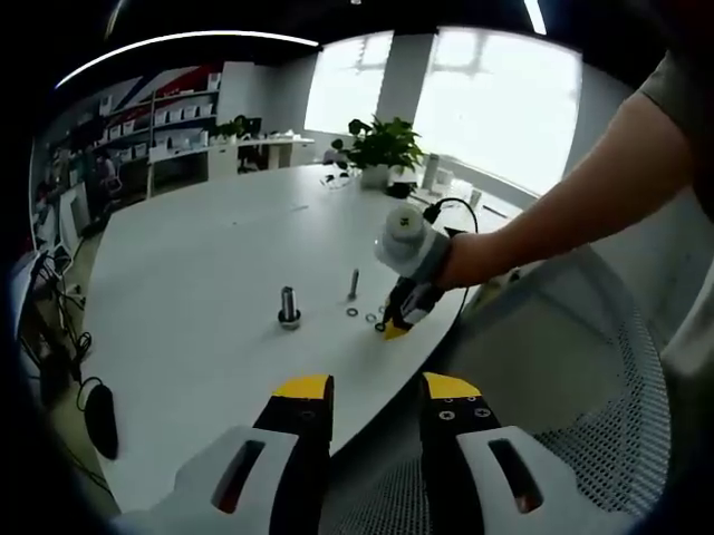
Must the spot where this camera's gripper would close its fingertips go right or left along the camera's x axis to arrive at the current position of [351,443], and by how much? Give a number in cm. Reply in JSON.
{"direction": "left", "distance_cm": 2.2}

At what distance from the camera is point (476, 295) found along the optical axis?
526 mm

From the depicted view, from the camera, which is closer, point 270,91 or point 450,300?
point 450,300

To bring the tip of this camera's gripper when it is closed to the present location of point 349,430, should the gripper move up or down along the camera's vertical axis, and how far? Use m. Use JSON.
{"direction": "down", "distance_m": 0.133}

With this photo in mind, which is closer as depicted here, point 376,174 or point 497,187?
point 376,174

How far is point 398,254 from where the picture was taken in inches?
9.57

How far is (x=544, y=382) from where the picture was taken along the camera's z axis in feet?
0.617

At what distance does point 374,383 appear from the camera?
289 mm

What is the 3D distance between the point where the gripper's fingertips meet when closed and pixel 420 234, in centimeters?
14.6

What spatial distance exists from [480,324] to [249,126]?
4.419 meters

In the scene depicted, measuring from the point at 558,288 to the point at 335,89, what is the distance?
448.5cm

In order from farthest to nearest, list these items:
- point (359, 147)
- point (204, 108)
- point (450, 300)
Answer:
point (204, 108), point (359, 147), point (450, 300)

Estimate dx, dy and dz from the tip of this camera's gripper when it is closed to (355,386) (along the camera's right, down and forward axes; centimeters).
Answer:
(-2.1, 9.7, 15.7)

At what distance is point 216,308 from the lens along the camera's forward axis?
0.333 meters

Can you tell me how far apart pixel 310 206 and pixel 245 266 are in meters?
0.386

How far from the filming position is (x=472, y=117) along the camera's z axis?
2.084 meters

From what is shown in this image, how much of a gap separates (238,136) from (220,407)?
13.363 feet

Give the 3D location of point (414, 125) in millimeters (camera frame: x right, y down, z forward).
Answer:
(514, -1849, 2534)

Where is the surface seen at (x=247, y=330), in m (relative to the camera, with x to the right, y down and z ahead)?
(-0.192, 0.088, 0.315)

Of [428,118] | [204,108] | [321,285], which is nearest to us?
[321,285]

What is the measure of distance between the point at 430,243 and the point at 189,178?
202.71 inches

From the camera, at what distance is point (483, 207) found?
50.33 inches

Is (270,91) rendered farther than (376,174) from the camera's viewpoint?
Yes

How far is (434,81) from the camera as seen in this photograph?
6.931 feet

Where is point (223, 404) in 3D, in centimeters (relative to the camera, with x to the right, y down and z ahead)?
(-18.4, 16.1, 21.3)

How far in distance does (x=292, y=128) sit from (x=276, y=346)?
17.027ft

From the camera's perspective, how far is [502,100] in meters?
1.780
